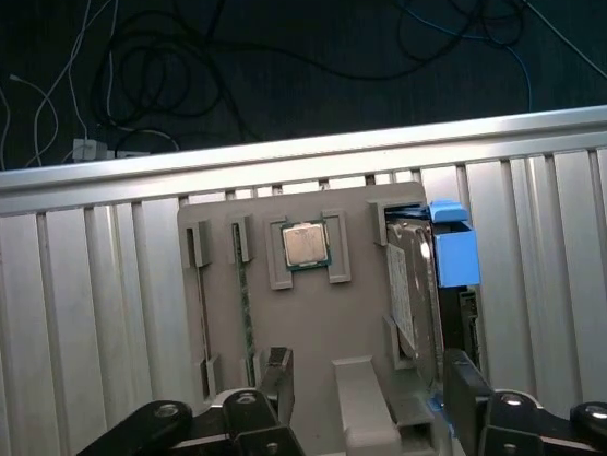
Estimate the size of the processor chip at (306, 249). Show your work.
Actual size ≈ 3.5 cm
Endpoints: (302, 223), (309, 266)
Size in the image = √((309 - 302)² + (266 - 223)²) = 44 px
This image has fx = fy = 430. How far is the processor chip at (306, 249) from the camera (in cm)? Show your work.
Depth = focal length × actual size / size in the image = 430 × 3.5 / 44 = 34.2 cm
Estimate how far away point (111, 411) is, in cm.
35.5
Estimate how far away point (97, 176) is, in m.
0.361
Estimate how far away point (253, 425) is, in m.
0.093
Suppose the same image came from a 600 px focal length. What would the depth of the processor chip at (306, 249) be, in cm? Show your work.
Depth = focal length × actual size / size in the image = 600 × 3.5 / 44 = 47.7 cm
